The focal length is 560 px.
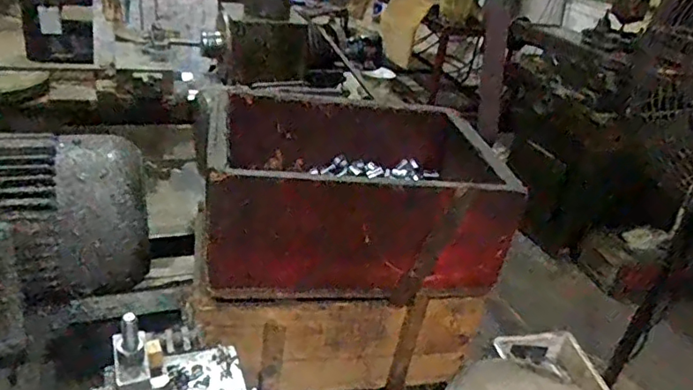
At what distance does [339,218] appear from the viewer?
596mm

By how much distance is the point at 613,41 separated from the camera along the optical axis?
2417 mm

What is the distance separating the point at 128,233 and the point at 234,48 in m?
0.734

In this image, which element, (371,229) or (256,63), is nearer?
(371,229)

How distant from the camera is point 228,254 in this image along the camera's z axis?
593 millimetres

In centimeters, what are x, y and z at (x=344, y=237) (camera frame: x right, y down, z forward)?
(-0.2, 4.7, 61.1)

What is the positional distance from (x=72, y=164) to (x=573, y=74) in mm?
2140

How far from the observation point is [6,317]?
54.3 cm

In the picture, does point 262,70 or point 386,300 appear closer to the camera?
point 386,300

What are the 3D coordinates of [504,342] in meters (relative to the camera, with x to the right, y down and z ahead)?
(0.229, 0.214, 0.808)

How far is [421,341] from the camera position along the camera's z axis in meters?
0.712

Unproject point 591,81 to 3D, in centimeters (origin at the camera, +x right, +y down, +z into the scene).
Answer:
(98.9, -45.8, 225.8)

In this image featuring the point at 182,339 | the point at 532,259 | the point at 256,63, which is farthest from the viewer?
the point at 532,259

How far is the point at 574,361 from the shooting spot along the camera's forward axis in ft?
2.713

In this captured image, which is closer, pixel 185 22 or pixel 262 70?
pixel 262 70

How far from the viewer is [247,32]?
124.1 centimetres

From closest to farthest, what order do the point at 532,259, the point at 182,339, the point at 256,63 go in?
the point at 182,339 → the point at 256,63 → the point at 532,259

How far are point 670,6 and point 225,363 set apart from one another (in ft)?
3.777

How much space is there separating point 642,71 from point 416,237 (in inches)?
68.00

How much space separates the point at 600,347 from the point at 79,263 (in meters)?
2.174

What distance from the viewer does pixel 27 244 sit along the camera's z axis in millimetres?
572

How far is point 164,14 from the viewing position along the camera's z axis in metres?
2.667

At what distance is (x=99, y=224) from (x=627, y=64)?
2.034 m
